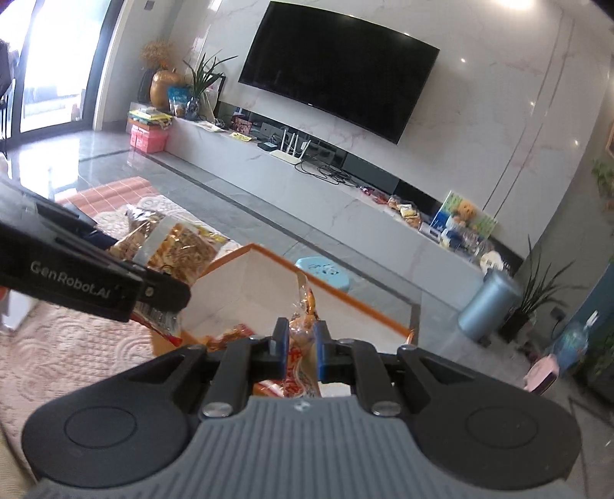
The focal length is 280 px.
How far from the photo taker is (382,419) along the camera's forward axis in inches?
2.11

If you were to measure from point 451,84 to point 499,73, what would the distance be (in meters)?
0.34

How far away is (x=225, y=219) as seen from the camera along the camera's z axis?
5.008ft

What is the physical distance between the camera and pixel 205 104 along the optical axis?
1.90m

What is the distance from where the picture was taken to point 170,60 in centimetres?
189.0

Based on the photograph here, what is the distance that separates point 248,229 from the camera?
152.4cm

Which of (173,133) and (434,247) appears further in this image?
(173,133)

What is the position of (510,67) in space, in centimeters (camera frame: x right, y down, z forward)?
(124.3, -116.2, 109.4)

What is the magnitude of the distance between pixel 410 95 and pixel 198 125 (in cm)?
143.0

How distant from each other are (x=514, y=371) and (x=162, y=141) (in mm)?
2937

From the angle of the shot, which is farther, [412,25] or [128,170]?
[128,170]

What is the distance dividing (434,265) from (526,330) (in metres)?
0.91

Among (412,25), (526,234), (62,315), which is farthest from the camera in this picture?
(526,234)

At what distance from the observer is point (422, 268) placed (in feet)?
5.31

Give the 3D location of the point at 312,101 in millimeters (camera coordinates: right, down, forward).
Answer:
(52, -995, 1612)

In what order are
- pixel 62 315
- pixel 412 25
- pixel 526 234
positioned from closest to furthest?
pixel 62 315 < pixel 412 25 < pixel 526 234

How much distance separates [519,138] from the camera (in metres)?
1.27

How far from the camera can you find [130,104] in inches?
81.25

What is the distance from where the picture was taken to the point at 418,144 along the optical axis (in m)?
1.57

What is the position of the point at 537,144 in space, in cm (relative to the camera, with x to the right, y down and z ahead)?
(143.4, -71.3, 122.6)

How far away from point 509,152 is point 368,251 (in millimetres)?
1123

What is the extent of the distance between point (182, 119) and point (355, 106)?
126.1cm

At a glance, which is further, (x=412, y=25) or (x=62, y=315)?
(x=412, y=25)
